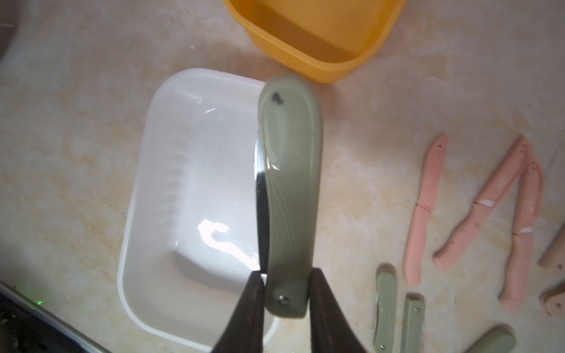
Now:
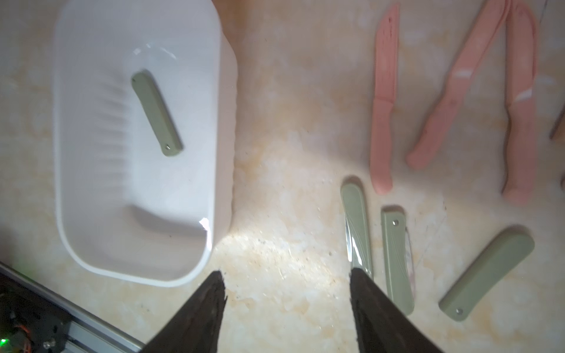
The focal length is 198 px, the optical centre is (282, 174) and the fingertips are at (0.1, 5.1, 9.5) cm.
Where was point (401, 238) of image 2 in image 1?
[419, 322]
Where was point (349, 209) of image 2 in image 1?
[383, 292]
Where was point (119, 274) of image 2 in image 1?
[164, 334]
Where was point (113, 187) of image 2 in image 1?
[163, 234]
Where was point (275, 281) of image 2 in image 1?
[303, 342]
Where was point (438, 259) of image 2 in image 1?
[443, 342]
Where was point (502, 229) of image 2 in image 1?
[494, 326]
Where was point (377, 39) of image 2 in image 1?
[426, 158]
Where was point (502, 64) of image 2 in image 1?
[515, 202]
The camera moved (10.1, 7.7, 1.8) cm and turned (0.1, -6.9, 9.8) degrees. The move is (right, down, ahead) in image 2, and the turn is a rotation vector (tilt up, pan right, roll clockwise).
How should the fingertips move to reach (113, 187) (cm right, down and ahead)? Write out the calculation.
Same point in image 1: (163, 234)
Lens distortion: small
With the camera's turn undone = (163, 234) rotated by (-0.1, 6.9, -9.8) degrees = (204, 247)
Parallax in x = 204 - 113 = 91 px
Pixels from centre = 204 - 282 = -78 px
Depth = (focal length * move right - pixels from centre * move ahead) / parallax = (198 * 10.1 - (-78) * 1.8) / 91 = (1999.8 - (-140.4)) / 91 = 2140.2 / 91 = 23.5 cm
Right of the camera = (x - centre x) * depth / focal length = (113 - 282) * 23.5 / 198 = -20.1 cm
Down from the camera = (y - centre y) * depth / focal length = (187 - 174) * 23.5 / 198 = 1.5 cm
From the fingertips = (right, down, depth) - fingertips = (-20.1, 1.5, 23.5) - (0.1, 5.1, 9.5) = (-20.2, -3.6, 14.0) cm
Between the fingers? no
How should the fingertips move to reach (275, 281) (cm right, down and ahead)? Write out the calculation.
Same point in image 1: (303, 342)
Lens distortion: small
With the camera's turn undone = (303, 342) rotated by (-0.1, 6.9, -9.8) degrees = (357, 339)
Parallax in x = 357 - 275 = 82 px
Pixels from centre = 357 - 282 = 75 px
Depth = (focal length * move right - pixels from centre * move ahead) / parallax = (198 * 10.1 - 75 * 1.8) / 82 = (1999.8 - 135) / 82 = 1864.8 / 82 = 22.7 cm
Right of the camera ~ -0.9 cm
Down from the camera ~ 11.5 cm
From the fingertips = (right, down, depth) - fingertips = (-0.9, 11.5, 22.7) - (0.1, 5.1, 9.5) = (-1.0, 6.4, 13.2) cm
Between the fingers? no
